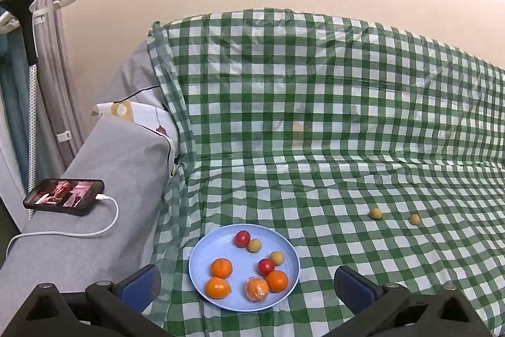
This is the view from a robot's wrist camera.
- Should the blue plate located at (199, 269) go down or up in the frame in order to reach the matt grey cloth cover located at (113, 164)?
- up
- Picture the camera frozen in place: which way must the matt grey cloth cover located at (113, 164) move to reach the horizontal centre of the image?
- right
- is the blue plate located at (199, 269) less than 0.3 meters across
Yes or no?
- yes
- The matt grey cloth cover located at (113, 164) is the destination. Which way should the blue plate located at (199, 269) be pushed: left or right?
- left
